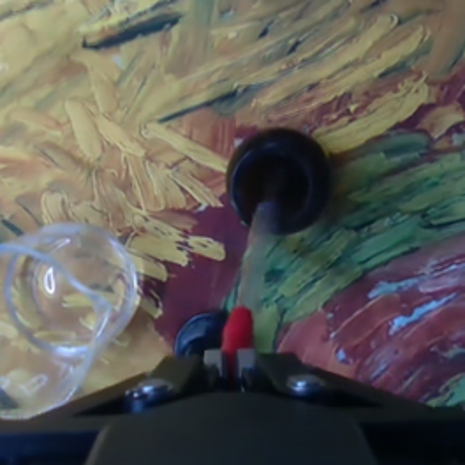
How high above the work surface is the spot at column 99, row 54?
0 mm
